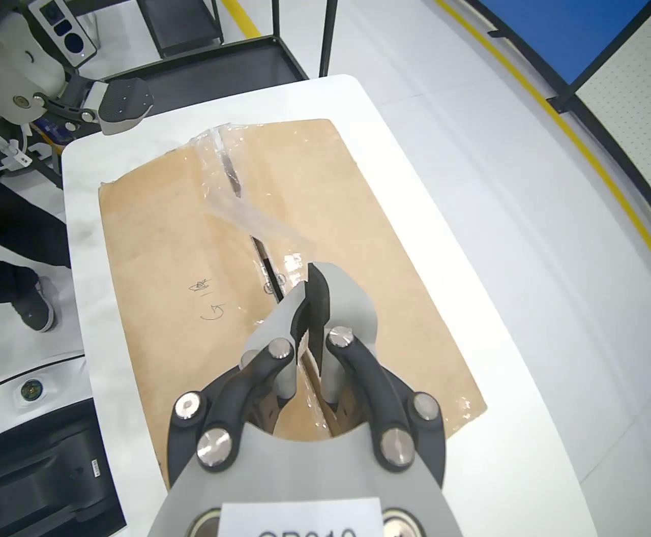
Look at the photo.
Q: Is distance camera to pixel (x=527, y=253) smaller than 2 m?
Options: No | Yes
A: Yes
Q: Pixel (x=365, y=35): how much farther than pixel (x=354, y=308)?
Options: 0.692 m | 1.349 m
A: 1.349 m
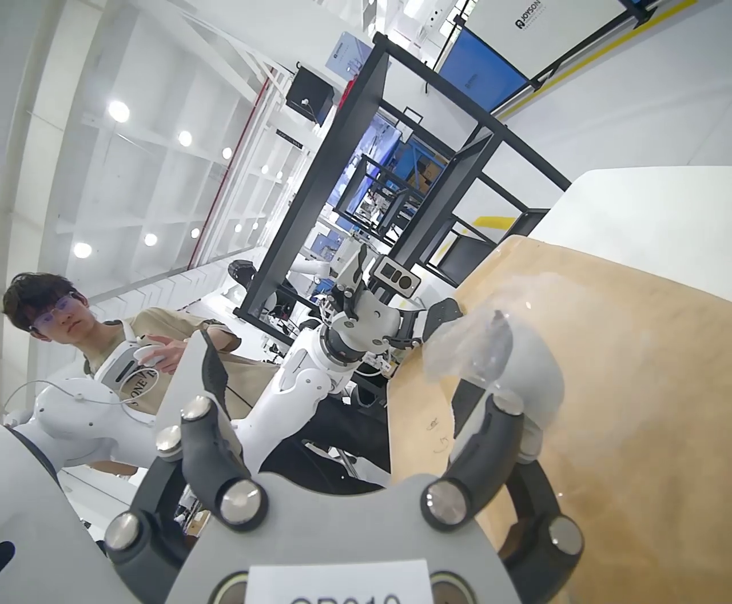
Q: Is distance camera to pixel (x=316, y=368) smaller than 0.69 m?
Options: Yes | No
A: Yes
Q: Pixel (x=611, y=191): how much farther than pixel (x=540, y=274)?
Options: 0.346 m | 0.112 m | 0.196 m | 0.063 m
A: 0.196 m
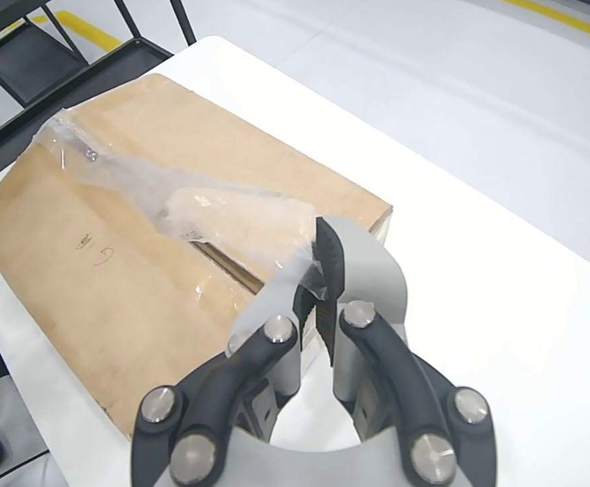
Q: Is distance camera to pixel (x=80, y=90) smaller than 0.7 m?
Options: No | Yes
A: No
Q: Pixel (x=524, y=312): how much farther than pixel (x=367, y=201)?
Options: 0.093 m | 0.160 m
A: 0.093 m
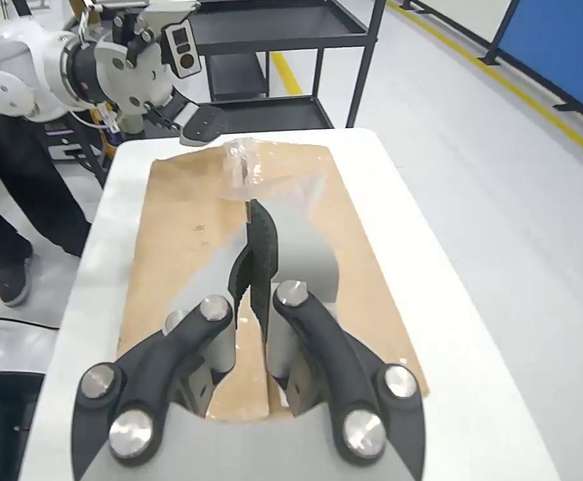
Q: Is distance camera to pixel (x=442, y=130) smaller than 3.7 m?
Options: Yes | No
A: Yes
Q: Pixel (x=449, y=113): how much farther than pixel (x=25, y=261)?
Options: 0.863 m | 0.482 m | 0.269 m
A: 0.863 m
